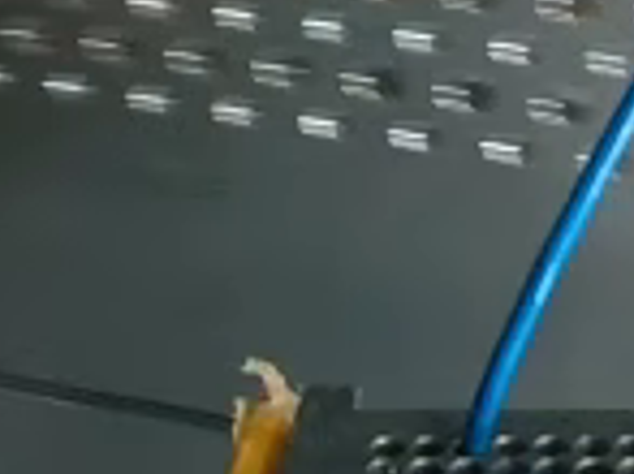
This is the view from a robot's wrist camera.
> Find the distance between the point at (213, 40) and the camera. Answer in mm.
About 281 millimetres.
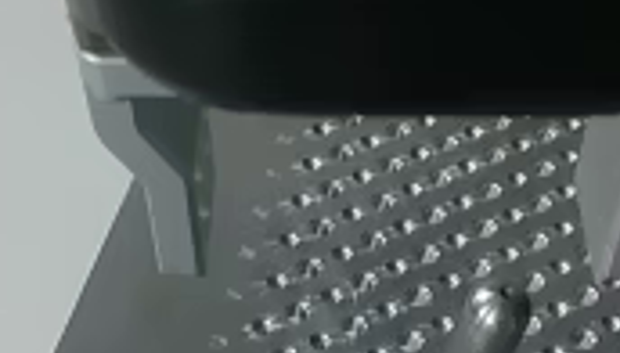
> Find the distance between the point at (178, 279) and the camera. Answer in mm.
About 380 millimetres.
